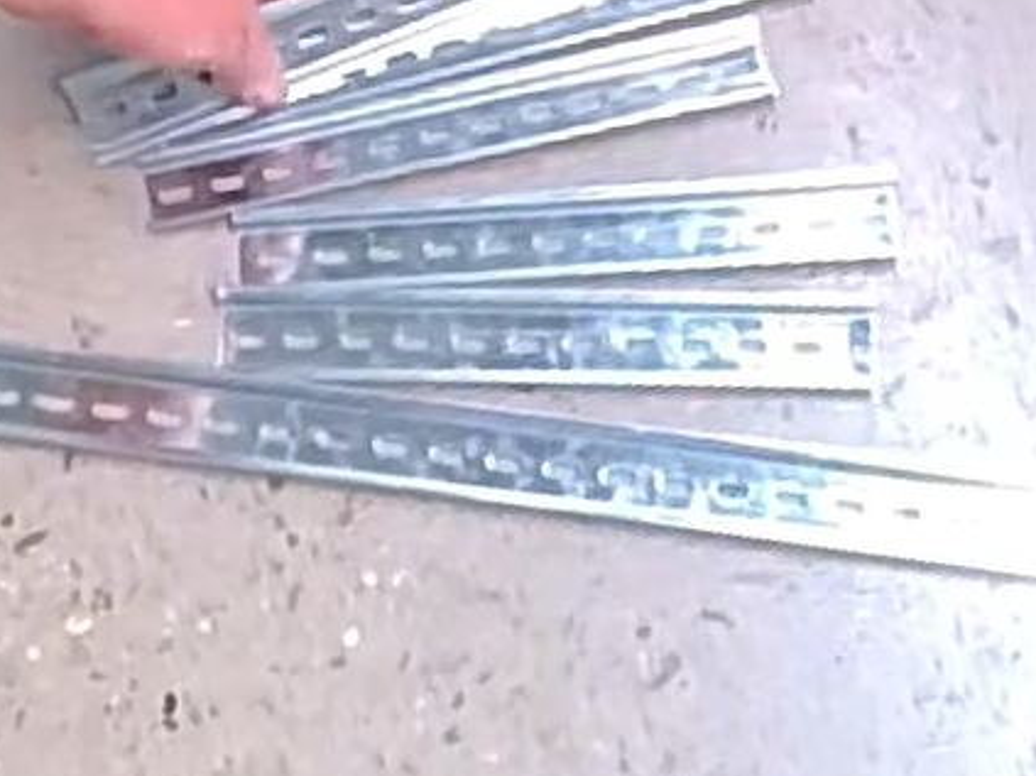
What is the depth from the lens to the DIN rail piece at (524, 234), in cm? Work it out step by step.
Edge pixels: (236, 251), (898, 213)
True size across the line of sight ≈ 24.4 cm
Apparent size = √((898 - 236)² + (251 - 213)²) = 663 px
Focal length ≈ 1760 px
Distance = focal length × true size / apparent size = 1760 × 24.4 / 663 = 64.8 cm
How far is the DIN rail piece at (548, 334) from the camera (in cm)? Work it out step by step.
Edge pixels: (219, 334), (876, 342)
True size across the line of sight ≈ 23.7 cm
Apparent size = √((876 - 219)² + (342 - 334)²) = 657 px
Distance = focal length × true size / apparent size = 1760 × 23.7 / 657 = 63.5 cm
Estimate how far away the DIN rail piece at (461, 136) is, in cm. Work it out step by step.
Edge pixels: (146, 193), (768, 55)
True size across the line of sight ≈ 24.1 cm
Apparent size = √((768 - 146)² + (193 - 55)²) = 637 px
Distance = focal length × true size / apparent size = 1760 × 24.1 / 637 = 66.6 cm
